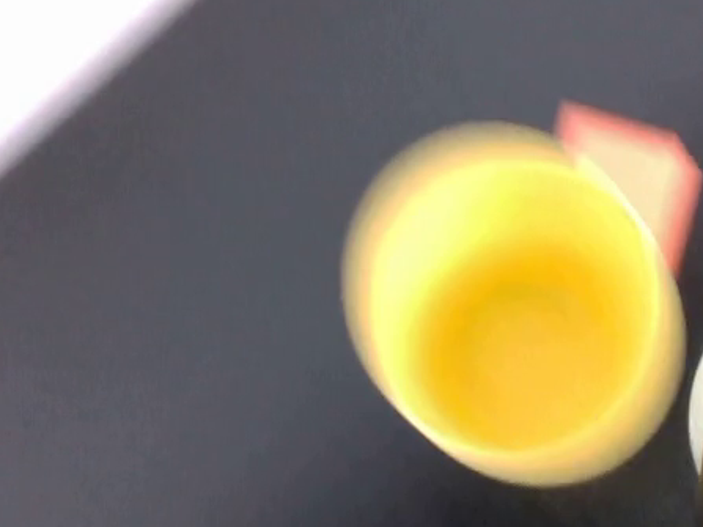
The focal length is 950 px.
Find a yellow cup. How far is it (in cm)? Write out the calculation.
Pixel: (513, 313)
Edges: (382, 173), (647, 438)
Size in the image = √((647 - 382)² + (438 - 173)²) = 375 px
Physical size ≈ 13.7 cm
Depth = focal length · physical size / size in the image = 950 · 13.7 / 375 = 34.7 cm
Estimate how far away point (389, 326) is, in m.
0.25
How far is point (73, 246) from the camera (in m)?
0.38
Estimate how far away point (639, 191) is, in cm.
31.9
